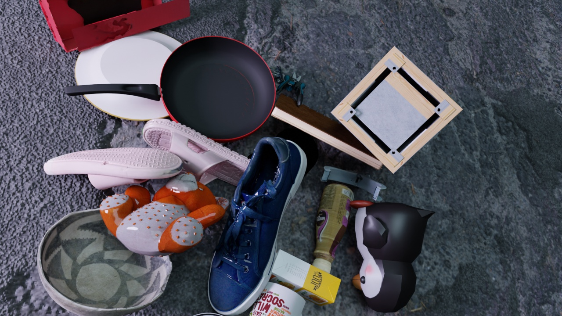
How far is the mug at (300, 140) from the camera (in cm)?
74.3
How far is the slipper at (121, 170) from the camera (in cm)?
63.0
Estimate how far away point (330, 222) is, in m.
0.705
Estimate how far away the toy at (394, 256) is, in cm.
70.2
